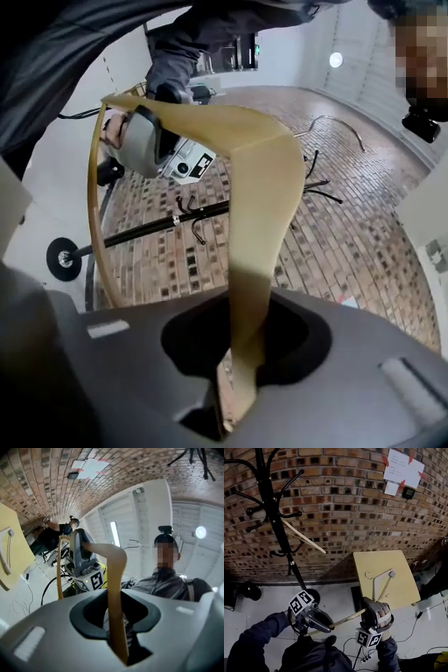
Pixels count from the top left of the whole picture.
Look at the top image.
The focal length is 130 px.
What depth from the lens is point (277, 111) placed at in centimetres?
159.6

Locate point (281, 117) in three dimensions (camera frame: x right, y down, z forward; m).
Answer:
(0.754, -1.522, 1.456)

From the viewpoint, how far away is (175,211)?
0.91 metres

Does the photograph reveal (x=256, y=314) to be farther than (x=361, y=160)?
No

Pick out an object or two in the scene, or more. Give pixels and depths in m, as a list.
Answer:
- rack (167, 224): 0.571 m

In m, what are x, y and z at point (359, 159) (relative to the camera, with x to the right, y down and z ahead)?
(1.385, -0.689, 0.868)

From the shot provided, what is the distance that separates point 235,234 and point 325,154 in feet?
4.80

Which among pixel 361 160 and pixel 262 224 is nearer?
pixel 262 224

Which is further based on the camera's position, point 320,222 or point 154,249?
point 154,249

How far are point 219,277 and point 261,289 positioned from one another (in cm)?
61.9

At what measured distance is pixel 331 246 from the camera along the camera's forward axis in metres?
0.59

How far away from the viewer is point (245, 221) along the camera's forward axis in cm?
7.9

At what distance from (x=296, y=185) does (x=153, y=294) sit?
84.3 centimetres

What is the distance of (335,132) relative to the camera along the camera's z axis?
114.9 cm

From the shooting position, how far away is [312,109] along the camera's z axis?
5.303ft

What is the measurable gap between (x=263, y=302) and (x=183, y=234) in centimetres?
78.0

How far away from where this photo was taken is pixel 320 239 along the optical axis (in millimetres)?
626

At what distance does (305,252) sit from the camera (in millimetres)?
615
